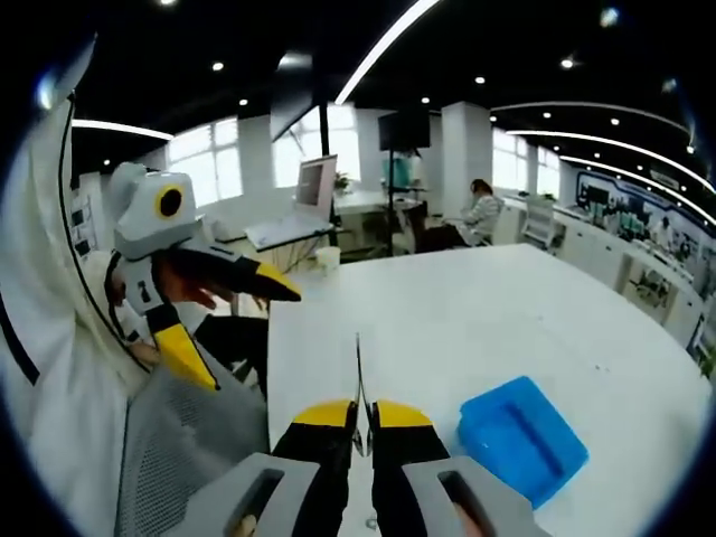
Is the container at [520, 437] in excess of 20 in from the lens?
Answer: No
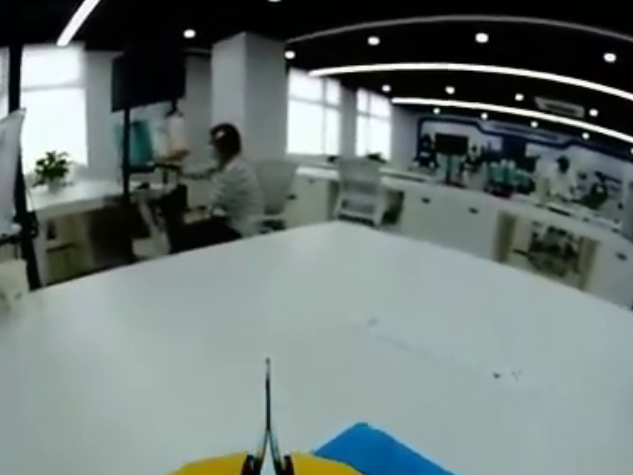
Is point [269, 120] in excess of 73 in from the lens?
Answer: Yes
